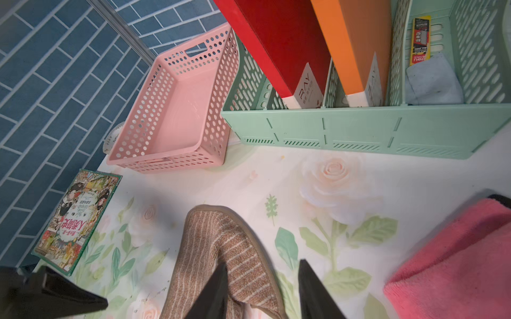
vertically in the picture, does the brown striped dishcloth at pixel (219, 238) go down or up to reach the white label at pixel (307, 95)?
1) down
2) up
2) up
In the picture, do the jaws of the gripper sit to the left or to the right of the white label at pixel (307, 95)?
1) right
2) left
2) left
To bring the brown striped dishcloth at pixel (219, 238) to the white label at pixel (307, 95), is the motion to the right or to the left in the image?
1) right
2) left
1) right
